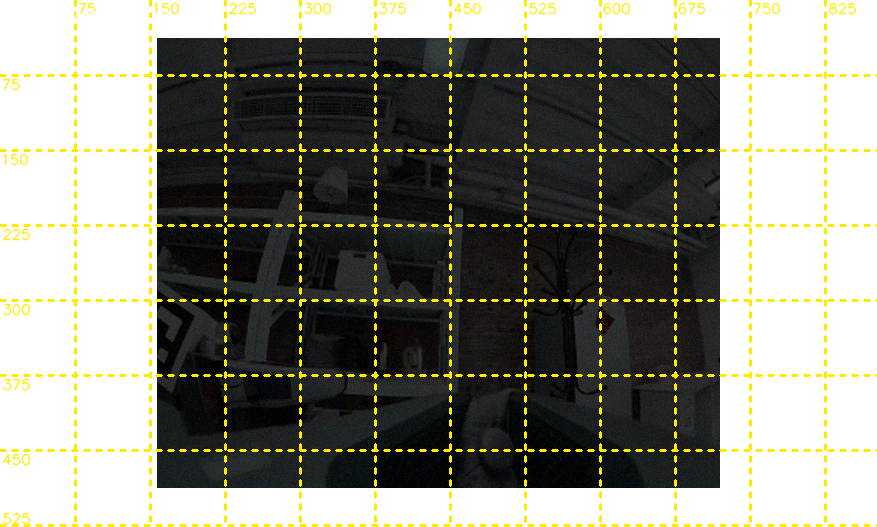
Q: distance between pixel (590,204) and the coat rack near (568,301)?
5.0 feet
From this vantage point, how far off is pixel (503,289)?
6.3 feet
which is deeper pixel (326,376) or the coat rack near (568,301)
the coat rack near (568,301)
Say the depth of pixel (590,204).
6.0 feet
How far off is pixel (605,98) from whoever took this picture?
4.0 feet
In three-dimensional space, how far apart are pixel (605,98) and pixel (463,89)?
3.4 feet
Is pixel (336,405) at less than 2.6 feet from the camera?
no
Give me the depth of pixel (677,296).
6.8 feet
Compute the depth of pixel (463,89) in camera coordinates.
4.8 feet
